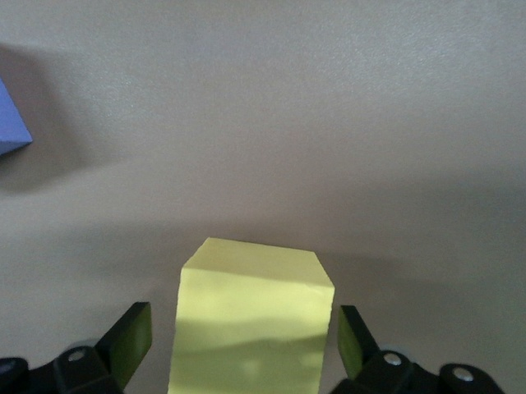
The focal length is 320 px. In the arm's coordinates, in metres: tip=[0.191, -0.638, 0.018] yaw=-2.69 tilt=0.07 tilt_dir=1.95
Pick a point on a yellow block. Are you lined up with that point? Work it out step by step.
Yellow block: at (255, 301)
Going straight down, the gripper lands at: (245, 320)
Gap right in the picture ≈ 0.008 m
Gap up in the picture ≈ 0.030 m
Picture right, in the arm's axes = (cos(yaw), sin(yaw)) = (cos(-2.69), sin(-2.69)) = (-0.900, -0.436)
Picture up, in the arm's axes = (-sin(yaw), cos(yaw)) = (0.436, -0.900)
Move = gap right × picture right + gap up × picture up = 0.008 × (-0.900, -0.436) + 0.030 × (0.436, -0.900) = (0.006, -0.030) m
Goal = tip + move = (0.191, -0.638) + (0.006, -0.030) = (0.197, -0.668) m
Length of the move = √(0.006² + (-0.030)²) = 0.031 m
Lined up (within 0.02 m)? 0.031 ≥ 0.02, so no
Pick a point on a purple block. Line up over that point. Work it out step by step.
Purple block: at (15, 135)
Going straight down, the gripper lands at: (245, 320)
Gap right in the picture ≈ -0.117 m
Gap up in the picture ≈ 0.097 m
Picture right, in the arm's axes = (cos(yaw), sin(yaw)) = (cos(-2.69), sin(-2.69)) = (-0.900, -0.436)
Picture up, in the arm's axes = (-sin(yaw), cos(yaw)) = (0.436, -0.900)
Move = gap right × picture right + gap up × picture up = -0.117 × (-0.900, -0.436) + 0.097 × (0.436, -0.900) = (0.148, -0.036) m
Goal = tip + move = (0.191, -0.638) + (0.148, -0.036) = (0.339, -0.674) m
Length of the move = √(0.148² + (-0.036)²) = 0.152 m
Lined up to begin with (within 0.02 m)? 0.152 ≥ 0.02, so no
